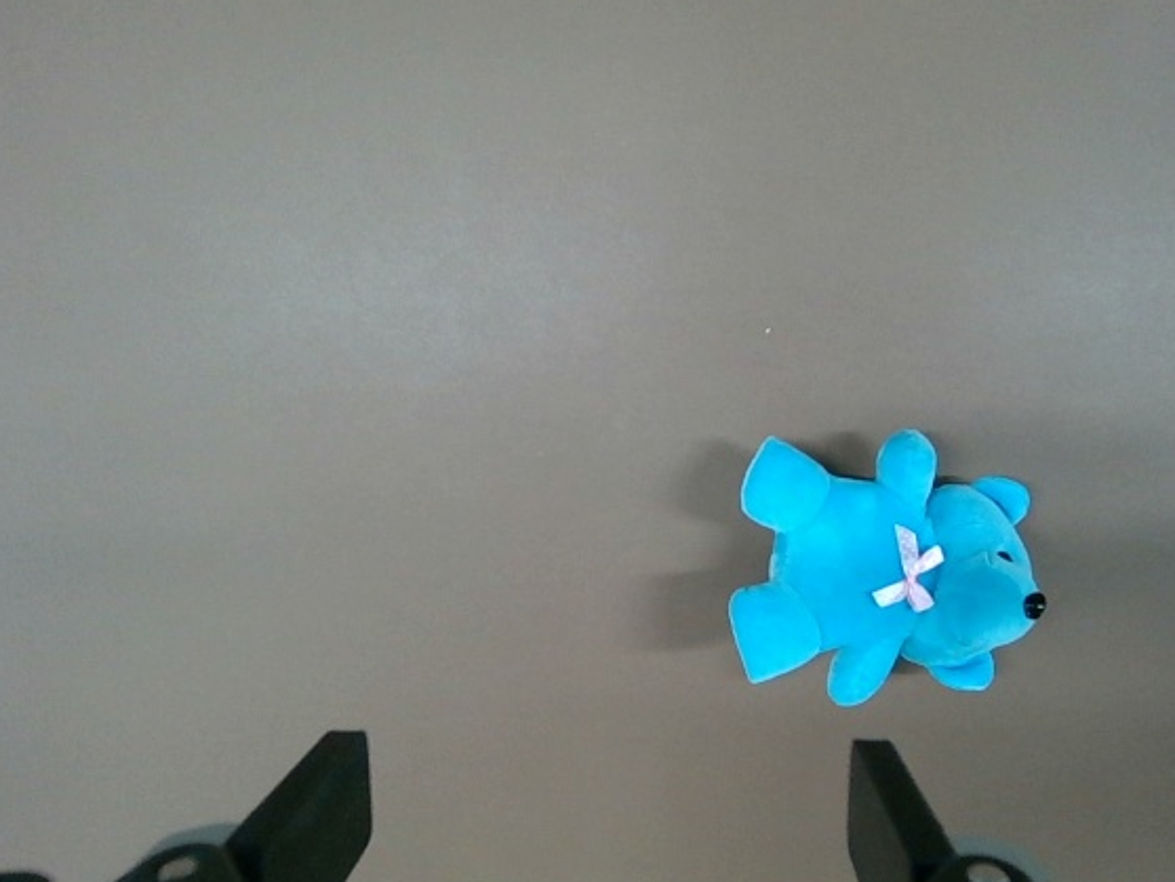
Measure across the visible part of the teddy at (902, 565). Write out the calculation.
Physical size ≈ 16.2 cm
Endpoints: (768, 574), (1029, 558)
Size in the image = √((1029 - 768)² + (574 - 558)²) = 261 px
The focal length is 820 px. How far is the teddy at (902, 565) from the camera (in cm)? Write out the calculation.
Distance = focal length · physical size / size in the image = 820 · 16.2 / 261 = 50.9 cm
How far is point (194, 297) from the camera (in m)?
0.536
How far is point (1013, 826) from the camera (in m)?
0.581
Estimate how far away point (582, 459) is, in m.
0.544
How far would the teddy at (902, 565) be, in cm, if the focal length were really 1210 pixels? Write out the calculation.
Distance = focal length · physical size / size in the image = 1210 · 16.2 / 261 = 75.1 cm
